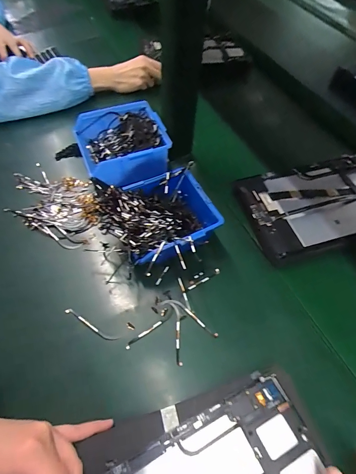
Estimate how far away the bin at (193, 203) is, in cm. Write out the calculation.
Edges: (134, 254), (219, 226)
True span ~ 12.8 cm
Span in pixels = sqrt((219 - 134)**2 + (254 - 226)**2) = 89 px
Focal length ~ 300 px
Distance = focal length * true span / span in pixels = 300 * 12.8 / 89 = 43.1 cm
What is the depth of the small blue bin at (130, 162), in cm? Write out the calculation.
Edges: (82, 156), (166, 131)
True span ~ 14.7 cm
Span in pixels = sqrt((166 - 82)**2 + (156 - 131)**2) = 88 px
Distance = focal length * true span / span in pixels = 300 * 14.7 / 88 = 50.1 cm
